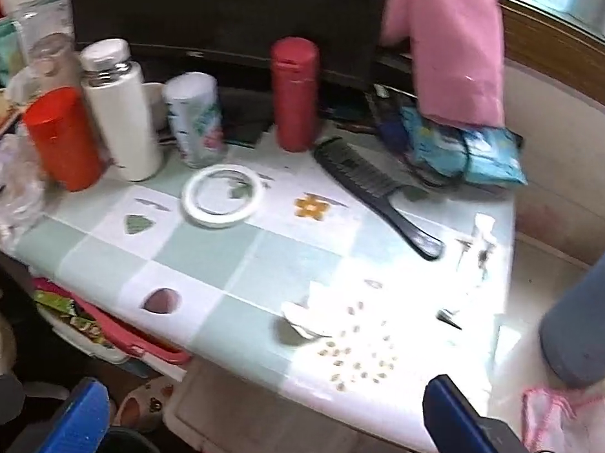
<question>For a two-finger grasp, how wide is the can at <191, 95>?</question>
<answer>0.066 metres</answer>
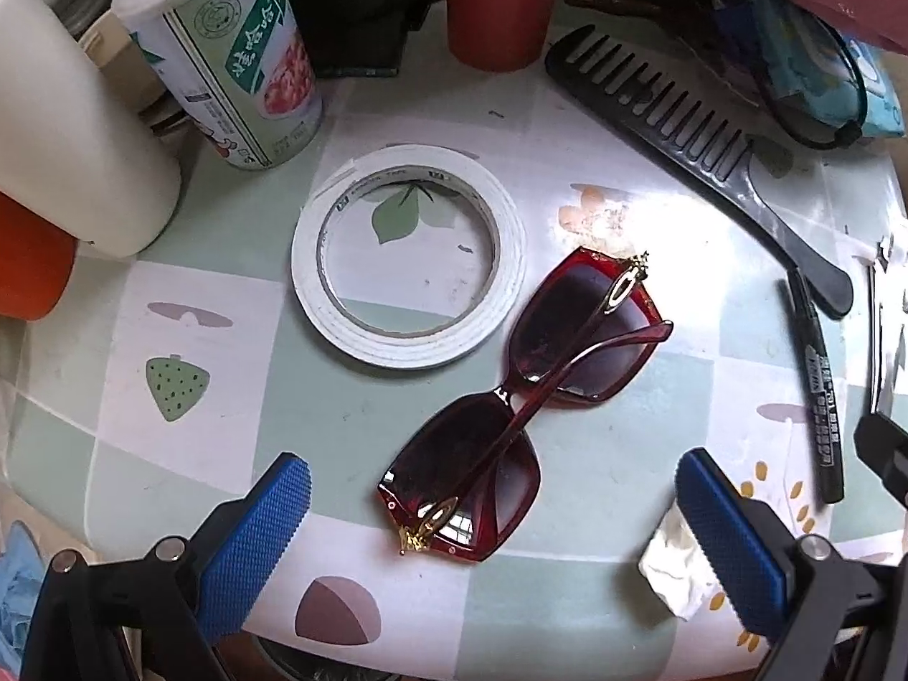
<question>For a two-finger grasp, how wide is the white tape roll at <445, 168>?</question>
<answer>0.102 metres</answer>
